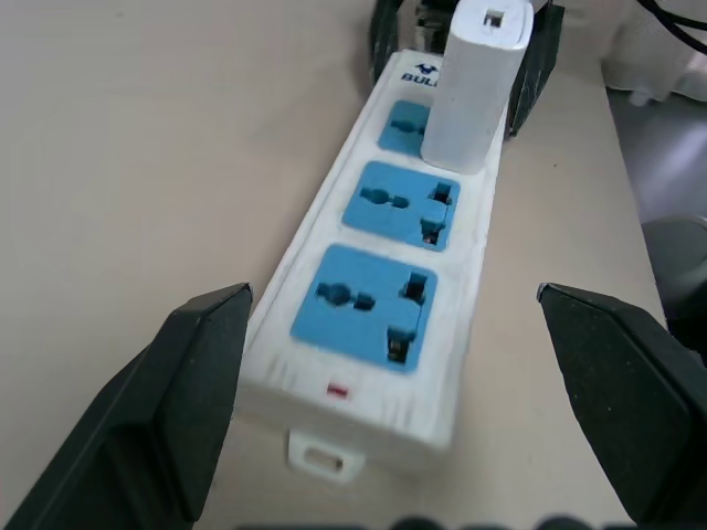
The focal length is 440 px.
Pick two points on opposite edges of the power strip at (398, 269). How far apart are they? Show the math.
Actual size ≈ 5.8 cm
Opposite edges: (287, 250), (479, 284)
Apparent size = √((479 − 287)² + (284 − 250)²) = 195 px
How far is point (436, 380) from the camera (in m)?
0.111
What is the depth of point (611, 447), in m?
0.075
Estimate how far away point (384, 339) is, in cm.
11.6
